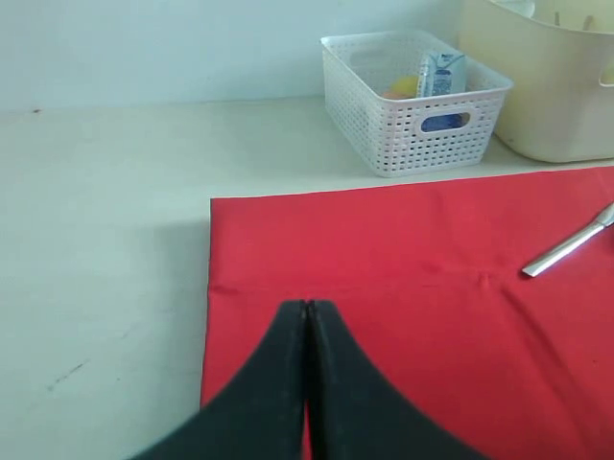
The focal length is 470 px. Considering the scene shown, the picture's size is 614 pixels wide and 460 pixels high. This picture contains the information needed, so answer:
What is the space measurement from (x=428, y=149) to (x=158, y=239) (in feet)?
0.92

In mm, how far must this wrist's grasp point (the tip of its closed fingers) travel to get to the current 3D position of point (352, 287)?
241

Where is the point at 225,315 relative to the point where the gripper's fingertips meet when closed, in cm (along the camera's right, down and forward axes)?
(-5.6, 4.2, 20.6)

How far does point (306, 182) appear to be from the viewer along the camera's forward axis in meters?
0.49

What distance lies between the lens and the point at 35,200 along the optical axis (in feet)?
1.52

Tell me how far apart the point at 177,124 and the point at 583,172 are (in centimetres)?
46.4

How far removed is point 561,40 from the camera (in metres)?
0.44

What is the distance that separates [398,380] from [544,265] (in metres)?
0.17

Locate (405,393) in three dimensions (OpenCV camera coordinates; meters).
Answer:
(0.061, 0.112, 0.288)

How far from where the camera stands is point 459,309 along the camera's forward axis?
34.3cm

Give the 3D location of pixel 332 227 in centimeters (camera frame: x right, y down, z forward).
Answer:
(2.3, 1.6, 40.0)

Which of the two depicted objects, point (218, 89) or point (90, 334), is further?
point (218, 89)

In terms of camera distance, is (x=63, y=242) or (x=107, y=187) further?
(x=107, y=187)

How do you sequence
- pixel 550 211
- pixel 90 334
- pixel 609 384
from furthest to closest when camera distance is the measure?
1. pixel 550 211
2. pixel 90 334
3. pixel 609 384

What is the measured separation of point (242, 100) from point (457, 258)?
0.40 m

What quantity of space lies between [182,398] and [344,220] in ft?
0.63

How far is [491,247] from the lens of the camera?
396 millimetres

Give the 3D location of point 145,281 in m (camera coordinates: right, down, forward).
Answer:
(-0.125, 0.057, 0.372)

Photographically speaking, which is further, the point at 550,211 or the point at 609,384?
the point at 550,211

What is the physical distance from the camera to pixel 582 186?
463 mm

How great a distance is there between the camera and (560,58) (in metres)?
0.45

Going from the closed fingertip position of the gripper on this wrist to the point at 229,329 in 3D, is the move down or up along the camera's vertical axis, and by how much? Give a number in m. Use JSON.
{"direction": "down", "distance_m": 0.049}

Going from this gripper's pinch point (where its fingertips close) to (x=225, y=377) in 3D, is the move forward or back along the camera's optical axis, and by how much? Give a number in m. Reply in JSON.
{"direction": "forward", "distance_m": 0.166}

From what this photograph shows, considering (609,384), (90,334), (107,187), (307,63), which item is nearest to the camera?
(609,384)

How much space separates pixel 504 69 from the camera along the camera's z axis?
526 mm

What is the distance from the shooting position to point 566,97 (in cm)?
46.8

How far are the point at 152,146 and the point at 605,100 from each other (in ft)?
1.58
